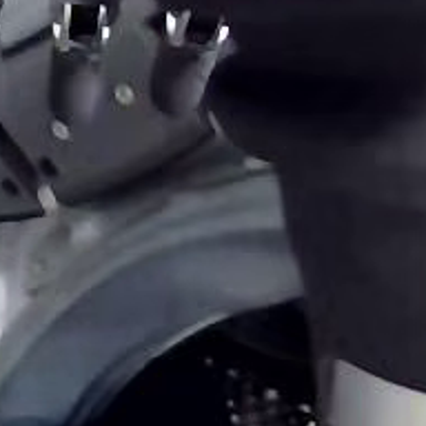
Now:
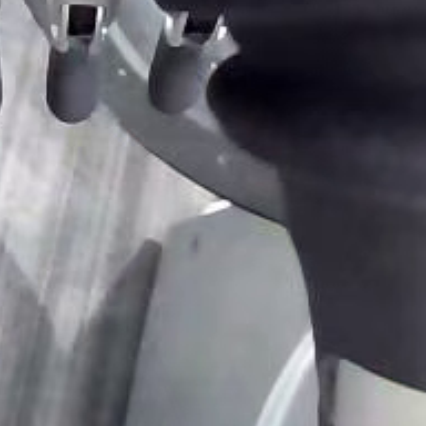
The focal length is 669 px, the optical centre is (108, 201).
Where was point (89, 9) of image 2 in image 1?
on the gripper
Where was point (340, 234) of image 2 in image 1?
on the gripper
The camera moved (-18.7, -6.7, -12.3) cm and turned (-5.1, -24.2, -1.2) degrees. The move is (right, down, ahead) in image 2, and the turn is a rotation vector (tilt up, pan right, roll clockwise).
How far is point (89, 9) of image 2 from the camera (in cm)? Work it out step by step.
In image 1: it moves with the camera, so can't triangulate
Estimated depth: about 15.4 cm
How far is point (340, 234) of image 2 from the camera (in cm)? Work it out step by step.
In image 1: it moves with the camera, so can't triangulate
Estimated depth: about 9.5 cm
